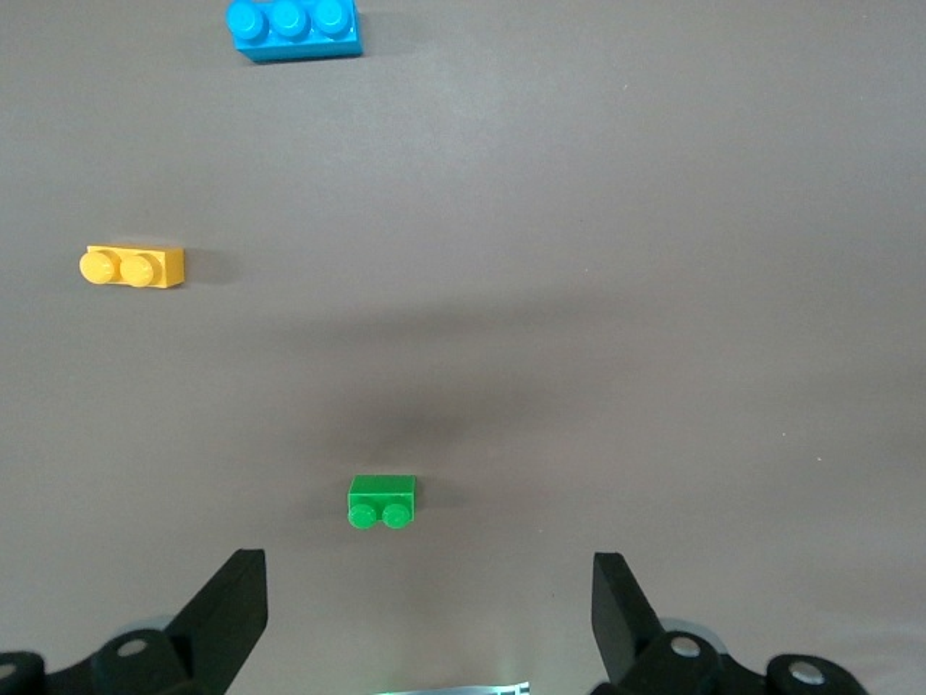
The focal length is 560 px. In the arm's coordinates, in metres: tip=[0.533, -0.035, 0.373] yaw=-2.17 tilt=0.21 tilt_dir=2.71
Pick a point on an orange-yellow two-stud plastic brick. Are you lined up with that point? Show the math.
Orange-yellow two-stud plastic brick: at (139, 267)
Spot straight below the gripper: (440, 301)
Gap right in the image ≈ -0.244 m
Gap up in the image ≈ 0.047 m
Image right, in the arm's axes = (cos(yaw), sin(yaw)) = (cos(-2.17), sin(-2.17)) = (-0.564, -0.826)
Image up, in the arm's axes = (-sin(yaw), cos(yaw)) = (0.826, -0.564)
Move = gap right × image right + gap up × image up = -0.244 × (-0.564, -0.826) + 0.047 × (0.826, -0.564) = (0.176, 0.175) m
Goal = tip + move = (0.533, -0.035) + (0.176, 0.175) = (0.709, 0.140) m
Length of the move = √(0.176² + 0.175²) = 0.248 m
Lined up (within 0.02 m)? 0.248 ≥ 0.02, so no
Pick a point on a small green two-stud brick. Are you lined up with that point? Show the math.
Small green two-stud brick: at (378, 498)
Spot straight below the gripper: (440, 301)
Gap right in the image ≈ -0.067 m
Gap up in the image ≈ -0.186 m
Image right, in the arm's axes = (cos(yaw), sin(yaw)) = (cos(-2.17), sin(-2.17)) = (-0.564, -0.826)
Image up, in the arm's axes = (-sin(yaw), cos(yaw)) = (0.826, -0.564)
Move = gap right × image right + gap up × image up = -0.067 × (-0.564, -0.826) + (-0.186) × (0.826, -0.564) = (-0.116, 0.160) m
Goal = tip + move = (0.533, -0.035) + (-0.116, 0.160) = (0.417, 0.125) m
Length of the move = √((-0.116)² + 0.160²) = 0.198 m
Lined up (within 0.02 m)? 0.198 ≥ 0.02, so no
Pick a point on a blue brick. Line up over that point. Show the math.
Blue brick: at (278, 29)
Spot straight below the gripper: (440, 301)
Gap right in the image ≈ -0.114 m
Gap up in the image ≈ 0.220 m
Image right, in the arm's axes = (cos(yaw), sin(yaw)) = (cos(-2.17), sin(-2.17)) = (-0.564, -0.826)
Image up, in the arm's axes = (-sin(yaw), cos(yaw)) = (0.826, -0.564)
Move = gap right × image right + gap up × image up = -0.114 × (-0.564, -0.826) + 0.220 × (0.826, -0.564) = (0.246, -0.030) m
Goal = tip + move = (0.533, -0.035) + (0.246, -0.030) = (0.779, -0.065) m
Length of the move = √(0.246² + (-0.030)²) = 0.248 m
Already lined up (within 0.02 m)? 0.248 ≥ 0.02, so no
